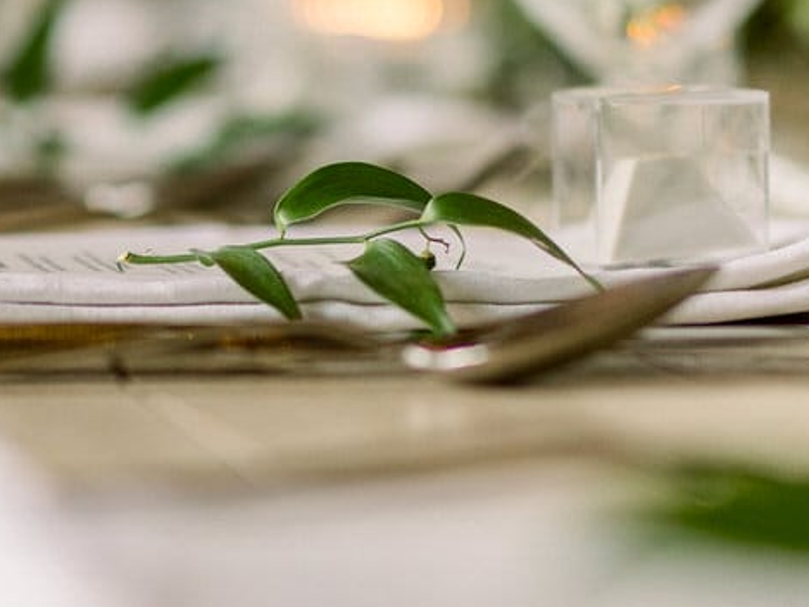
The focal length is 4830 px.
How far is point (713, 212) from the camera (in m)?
1.032
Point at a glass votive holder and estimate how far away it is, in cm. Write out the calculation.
Pixel: (659, 173)
Edge pixels: (552, 173), (765, 169)
Size in the image = sqrt((765 - 552)**2 + (173 - 169)**2) = 213 px
Actual size ~ 4.5 cm
Depth = focal length * actual size / size in the image = 4830 * 4.5 / 213 = 102.0 cm
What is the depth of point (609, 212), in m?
1.030
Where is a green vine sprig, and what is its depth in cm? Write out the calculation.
Pixel: (370, 245)
Edge pixels: (121, 256), (566, 250)
Size in the image = sqrt((566 - 121)**2 + (256 - 250)**2) = 445 px
Actual size ~ 8.8 cm
Depth = focal length * actual size / size in the image = 4830 * 8.8 / 445 = 95.5 cm
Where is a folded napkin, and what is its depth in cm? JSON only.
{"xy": [213, 297], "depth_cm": 96.7}
